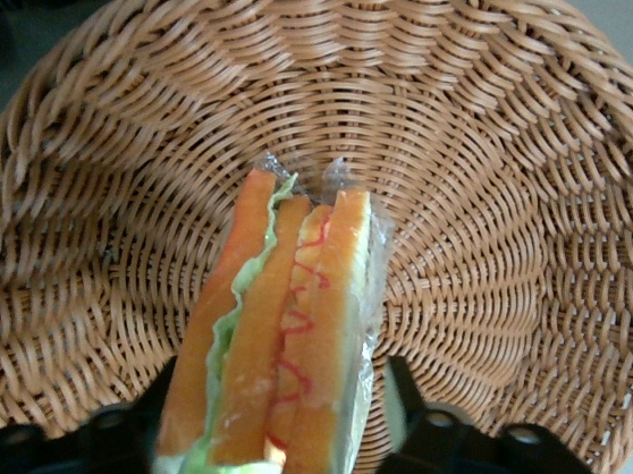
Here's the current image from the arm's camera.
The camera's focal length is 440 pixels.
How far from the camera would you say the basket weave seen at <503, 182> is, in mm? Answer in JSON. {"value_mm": 206}
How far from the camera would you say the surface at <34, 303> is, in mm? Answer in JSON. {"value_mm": 172}
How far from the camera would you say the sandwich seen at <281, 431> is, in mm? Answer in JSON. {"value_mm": 99}
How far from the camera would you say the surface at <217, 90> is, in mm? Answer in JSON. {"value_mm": 180}
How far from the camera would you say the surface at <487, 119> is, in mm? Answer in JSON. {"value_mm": 199}
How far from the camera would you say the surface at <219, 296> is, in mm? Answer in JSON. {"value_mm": 133}
